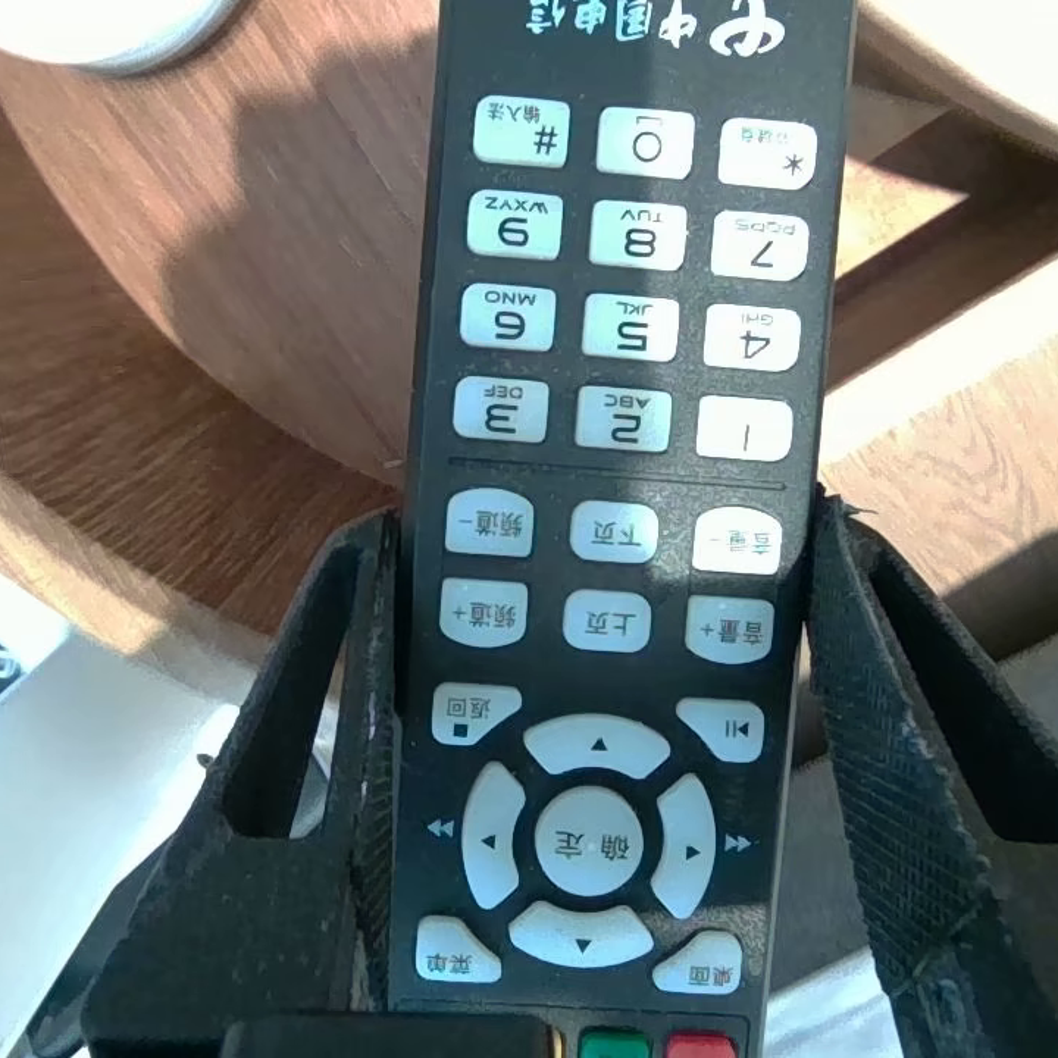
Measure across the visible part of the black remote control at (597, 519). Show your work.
Physical span ≈ 4.7 cm
Opposite edges: (407, 506), (804, 535)
Span in pixels = √((804 - 407)² + (535 - 506)²) = 398 px
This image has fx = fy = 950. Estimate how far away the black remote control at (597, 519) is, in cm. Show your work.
Depth = focal length · physical span / span in pixels = 950 · 4.7 / 398 = 11.2 cm
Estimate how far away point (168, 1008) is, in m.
0.064
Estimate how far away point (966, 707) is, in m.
0.090
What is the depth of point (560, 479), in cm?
11.0
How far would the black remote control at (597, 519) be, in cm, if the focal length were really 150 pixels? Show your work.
Depth = focal length · physical span / span in pixels = 150 · 4.7 / 398 = 1.8 cm
